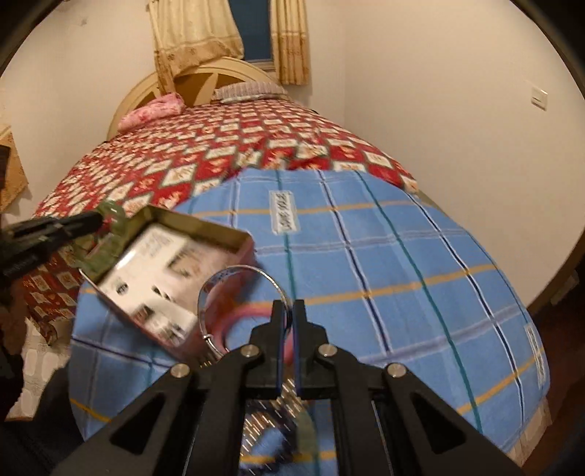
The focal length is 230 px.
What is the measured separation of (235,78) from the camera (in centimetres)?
161.6

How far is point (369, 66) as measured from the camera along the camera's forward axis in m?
1.361

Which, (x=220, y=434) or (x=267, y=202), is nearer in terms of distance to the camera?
(x=220, y=434)

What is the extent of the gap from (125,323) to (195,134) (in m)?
0.856

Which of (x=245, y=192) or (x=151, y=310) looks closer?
(x=151, y=310)

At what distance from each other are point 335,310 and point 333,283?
0.113 feet

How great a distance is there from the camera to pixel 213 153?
54.8 centimetres

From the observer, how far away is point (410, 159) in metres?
1.348

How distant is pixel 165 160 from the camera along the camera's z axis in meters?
0.565

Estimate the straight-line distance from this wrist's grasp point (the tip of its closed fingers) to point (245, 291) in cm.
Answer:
12.4

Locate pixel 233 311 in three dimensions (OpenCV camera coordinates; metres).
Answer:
(-0.054, 0.063, 0.223)

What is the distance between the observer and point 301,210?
0.339 metres

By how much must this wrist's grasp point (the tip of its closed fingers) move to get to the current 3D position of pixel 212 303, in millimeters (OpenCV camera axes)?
(-66, 12, 61)

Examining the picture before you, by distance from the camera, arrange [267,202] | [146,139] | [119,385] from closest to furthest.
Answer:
[119,385] → [267,202] → [146,139]

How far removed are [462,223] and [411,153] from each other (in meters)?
0.628

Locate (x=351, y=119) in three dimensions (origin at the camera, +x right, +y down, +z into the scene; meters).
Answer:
(0.697, -1.369, 2.003)

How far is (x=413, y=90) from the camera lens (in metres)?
1.045

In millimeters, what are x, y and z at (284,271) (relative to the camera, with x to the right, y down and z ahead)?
(-1, 25, 262)

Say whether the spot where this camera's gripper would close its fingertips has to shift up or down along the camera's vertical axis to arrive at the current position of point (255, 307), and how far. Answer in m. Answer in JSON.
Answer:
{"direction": "down", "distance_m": 0.024}

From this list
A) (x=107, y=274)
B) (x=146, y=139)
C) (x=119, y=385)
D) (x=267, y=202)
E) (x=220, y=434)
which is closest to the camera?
(x=220, y=434)

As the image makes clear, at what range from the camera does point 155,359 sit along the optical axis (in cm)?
17.9

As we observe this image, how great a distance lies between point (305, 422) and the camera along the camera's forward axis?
0.139 m

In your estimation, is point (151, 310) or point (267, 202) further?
point (267, 202)

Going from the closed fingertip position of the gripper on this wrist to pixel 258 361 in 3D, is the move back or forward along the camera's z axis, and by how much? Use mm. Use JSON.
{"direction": "back", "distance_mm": 55}

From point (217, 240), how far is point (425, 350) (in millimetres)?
273

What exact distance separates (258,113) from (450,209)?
49.89 inches

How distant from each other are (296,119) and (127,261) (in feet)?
2.965
